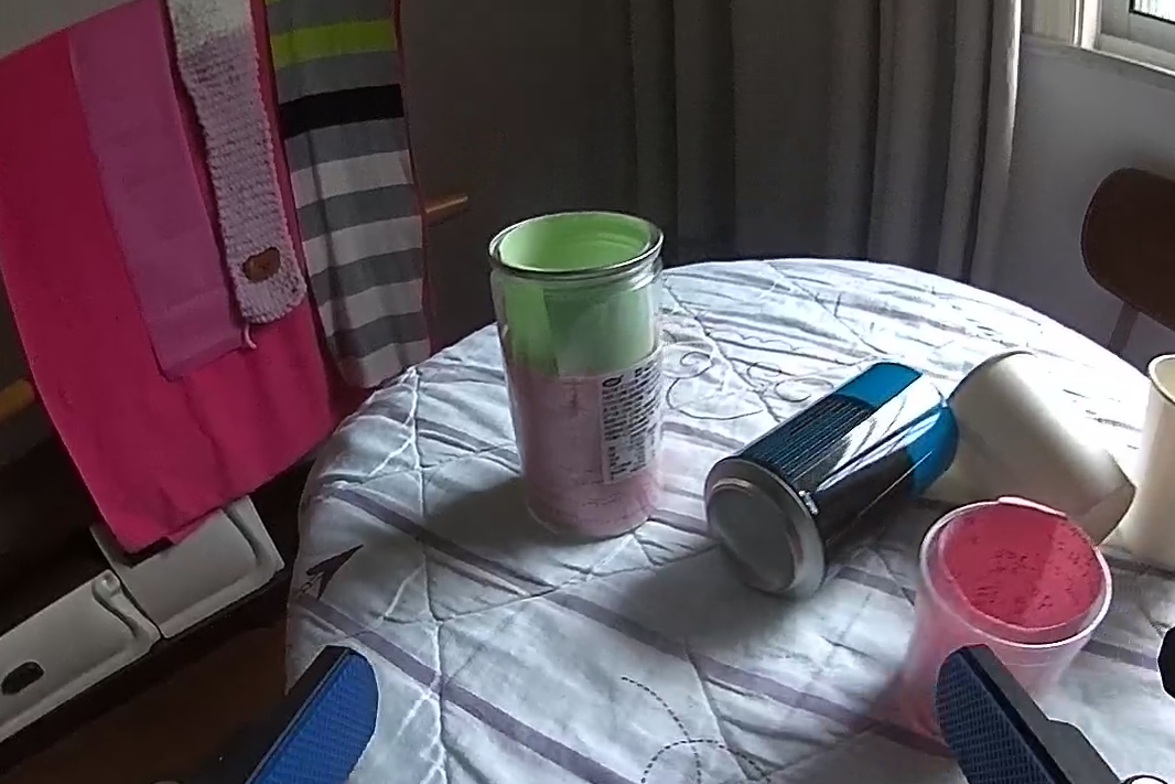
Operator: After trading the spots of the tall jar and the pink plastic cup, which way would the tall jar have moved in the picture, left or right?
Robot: Right.
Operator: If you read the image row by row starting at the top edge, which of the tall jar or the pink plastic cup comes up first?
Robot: The tall jar.
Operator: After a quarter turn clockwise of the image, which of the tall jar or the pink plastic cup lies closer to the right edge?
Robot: The tall jar.
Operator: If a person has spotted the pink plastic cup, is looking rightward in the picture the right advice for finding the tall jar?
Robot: No.
